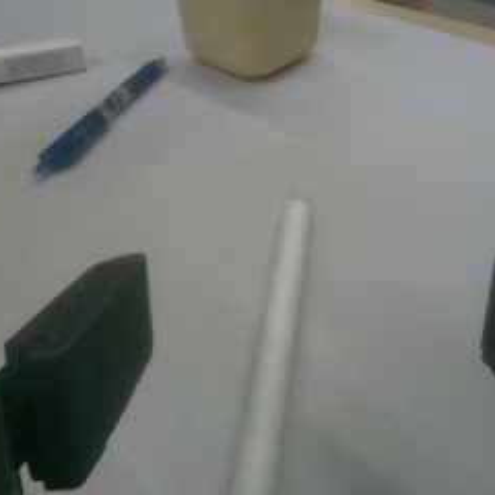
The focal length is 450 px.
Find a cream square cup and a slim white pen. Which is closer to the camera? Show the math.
Cream square cup: pixel (250, 36), depth ≈ 29.1 cm
Slim white pen: pixel (277, 331), depth ≈ 16.9 cm
Compare the depths: 16.9 < 29.1
Answer: slim white pen
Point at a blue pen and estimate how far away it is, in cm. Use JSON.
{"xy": [95, 116], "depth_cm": 27.0}
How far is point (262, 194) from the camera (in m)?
0.232
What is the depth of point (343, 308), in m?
0.181
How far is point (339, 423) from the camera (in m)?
0.147
